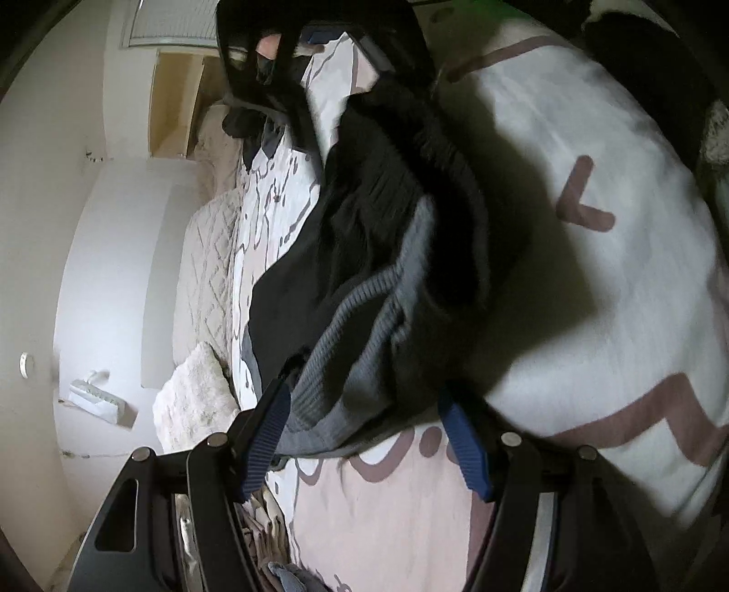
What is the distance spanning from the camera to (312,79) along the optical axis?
315 millimetres

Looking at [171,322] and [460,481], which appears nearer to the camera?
[460,481]

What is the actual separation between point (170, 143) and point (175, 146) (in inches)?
2.32

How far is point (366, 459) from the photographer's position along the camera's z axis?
5.60 inches

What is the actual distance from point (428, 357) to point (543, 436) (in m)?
0.05

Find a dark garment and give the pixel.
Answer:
(374,237)

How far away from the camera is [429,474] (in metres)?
0.10

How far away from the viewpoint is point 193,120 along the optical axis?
1.14 metres

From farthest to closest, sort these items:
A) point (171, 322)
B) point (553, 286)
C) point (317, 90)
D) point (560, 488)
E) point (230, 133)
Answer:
1. point (171, 322)
2. point (230, 133)
3. point (317, 90)
4. point (553, 286)
5. point (560, 488)

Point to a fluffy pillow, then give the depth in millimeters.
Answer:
(191,405), 641 millimeters

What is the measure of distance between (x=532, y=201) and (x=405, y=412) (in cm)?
9.7

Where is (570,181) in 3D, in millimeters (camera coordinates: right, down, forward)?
(69, -42, 64)

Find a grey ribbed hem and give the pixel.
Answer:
(359, 328)

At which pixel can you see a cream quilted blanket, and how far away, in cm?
[213,254], 85.7 cm

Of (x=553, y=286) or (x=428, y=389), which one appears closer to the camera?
(x=553, y=286)

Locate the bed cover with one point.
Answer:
(614, 273)

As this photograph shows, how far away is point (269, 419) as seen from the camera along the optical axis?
0.09 m

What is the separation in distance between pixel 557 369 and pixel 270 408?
96 mm

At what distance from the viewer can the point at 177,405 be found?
2.127 ft

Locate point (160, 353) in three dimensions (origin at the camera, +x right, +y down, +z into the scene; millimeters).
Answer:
(-954, 209, 1063)

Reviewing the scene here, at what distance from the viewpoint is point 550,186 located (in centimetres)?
7.1

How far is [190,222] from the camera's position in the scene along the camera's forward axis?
3.291 ft
